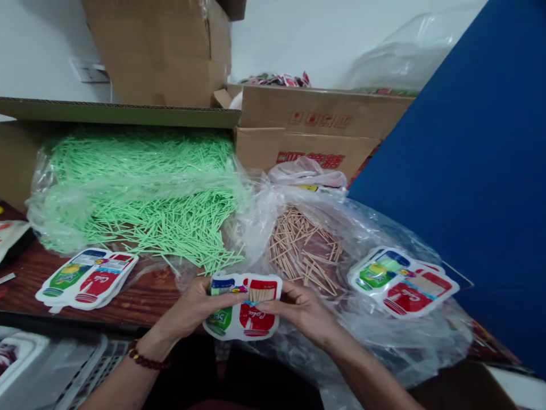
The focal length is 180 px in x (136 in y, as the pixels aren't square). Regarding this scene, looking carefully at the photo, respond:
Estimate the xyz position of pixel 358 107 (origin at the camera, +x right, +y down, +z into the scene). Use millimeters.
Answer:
(232, -362, 560)

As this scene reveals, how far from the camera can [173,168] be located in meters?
0.470

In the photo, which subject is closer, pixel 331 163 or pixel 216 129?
pixel 216 129

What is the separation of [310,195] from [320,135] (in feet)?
0.975

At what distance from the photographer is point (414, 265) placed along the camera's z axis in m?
0.426

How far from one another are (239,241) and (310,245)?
0.666ft

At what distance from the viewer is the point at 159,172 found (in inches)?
17.80

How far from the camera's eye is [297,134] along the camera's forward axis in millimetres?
616

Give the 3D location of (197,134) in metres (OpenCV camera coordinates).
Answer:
(-0.237, -0.293, 0.527)

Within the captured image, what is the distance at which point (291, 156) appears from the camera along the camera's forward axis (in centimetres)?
68.7

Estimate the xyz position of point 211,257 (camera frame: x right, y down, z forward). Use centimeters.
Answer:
(-14.4, 16.4, 39.9)

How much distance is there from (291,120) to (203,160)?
315mm

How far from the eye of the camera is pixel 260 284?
0.254 metres

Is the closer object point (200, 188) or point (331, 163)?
point (200, 188)

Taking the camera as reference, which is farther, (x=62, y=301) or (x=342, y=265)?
(x=342, y=265)

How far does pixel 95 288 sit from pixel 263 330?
1.057 ft

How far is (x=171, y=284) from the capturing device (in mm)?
338

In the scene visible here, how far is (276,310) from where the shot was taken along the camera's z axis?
0.249 metres

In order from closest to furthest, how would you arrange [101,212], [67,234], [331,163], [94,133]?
[67,234] → [101,212] → [94,133] → [331,163]

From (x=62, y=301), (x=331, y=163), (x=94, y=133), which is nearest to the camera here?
(x=62, y=301)

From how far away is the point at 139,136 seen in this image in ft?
1.588

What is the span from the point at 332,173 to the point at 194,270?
1.734 feet

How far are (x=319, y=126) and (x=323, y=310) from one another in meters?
0.623
